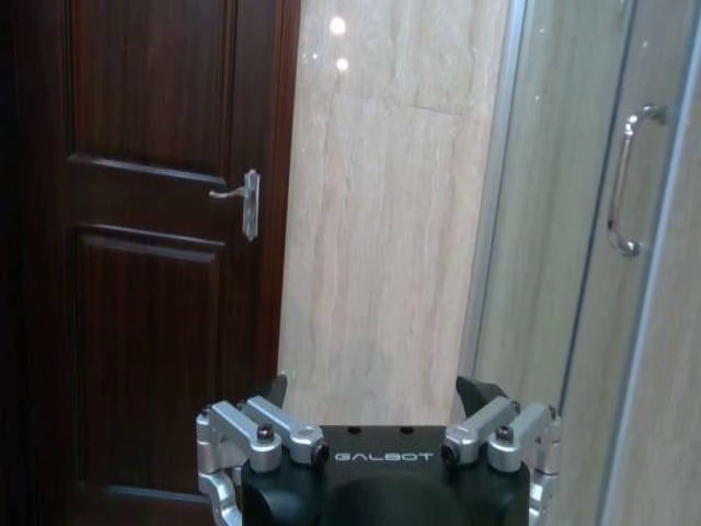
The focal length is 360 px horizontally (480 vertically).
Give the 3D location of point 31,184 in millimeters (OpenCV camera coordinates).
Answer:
(-891, -178, 973)

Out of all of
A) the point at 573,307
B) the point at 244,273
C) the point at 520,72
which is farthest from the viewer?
the point at 244,273

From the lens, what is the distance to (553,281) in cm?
63.8

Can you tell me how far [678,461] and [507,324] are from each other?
2.392ft

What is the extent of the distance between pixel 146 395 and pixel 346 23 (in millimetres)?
989

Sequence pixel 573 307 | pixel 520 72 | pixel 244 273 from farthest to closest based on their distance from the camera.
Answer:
1. pixel 244 273
2. pixel 520 72
3. pixel 573 307

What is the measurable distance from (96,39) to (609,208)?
3.938 feet

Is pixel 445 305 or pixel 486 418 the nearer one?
pixel 486 418

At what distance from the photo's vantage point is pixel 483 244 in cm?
91.9

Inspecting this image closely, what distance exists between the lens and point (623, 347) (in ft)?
1.65

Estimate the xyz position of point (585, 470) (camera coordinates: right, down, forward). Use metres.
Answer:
(0.360, 0.233, 0.543)

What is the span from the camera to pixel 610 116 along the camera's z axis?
0.53m

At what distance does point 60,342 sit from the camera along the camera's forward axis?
1044 millimetres

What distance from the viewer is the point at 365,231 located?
93.0 cm

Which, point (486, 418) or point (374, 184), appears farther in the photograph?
point (374, 184)

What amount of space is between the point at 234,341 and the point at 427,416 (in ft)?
1.93

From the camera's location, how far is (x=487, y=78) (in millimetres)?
889

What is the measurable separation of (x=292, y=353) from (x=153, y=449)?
548 mm

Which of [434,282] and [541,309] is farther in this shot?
[434,282]

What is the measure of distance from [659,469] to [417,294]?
82.2 centimetres

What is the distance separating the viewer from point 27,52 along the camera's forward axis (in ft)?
3.05

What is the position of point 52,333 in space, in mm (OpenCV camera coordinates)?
(-889, 140, 1038)

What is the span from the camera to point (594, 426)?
21.06 inches
